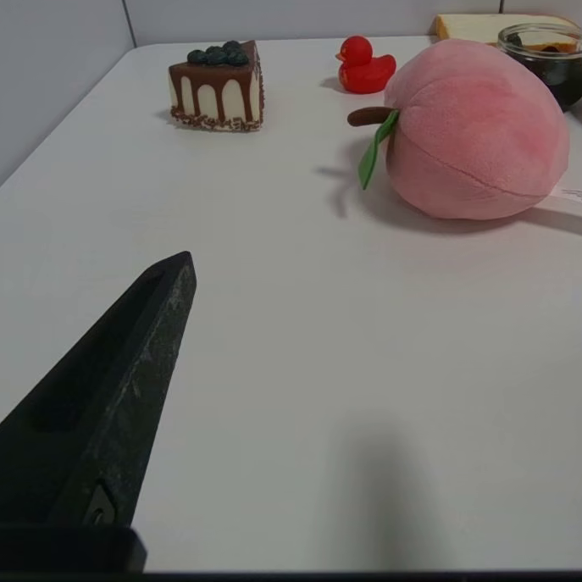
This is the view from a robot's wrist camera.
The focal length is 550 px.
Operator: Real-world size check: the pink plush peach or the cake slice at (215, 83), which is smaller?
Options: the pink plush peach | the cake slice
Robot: the cake slice
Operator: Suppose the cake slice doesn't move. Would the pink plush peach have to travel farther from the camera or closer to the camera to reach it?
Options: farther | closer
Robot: farther
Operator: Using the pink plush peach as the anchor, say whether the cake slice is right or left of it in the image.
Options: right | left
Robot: left
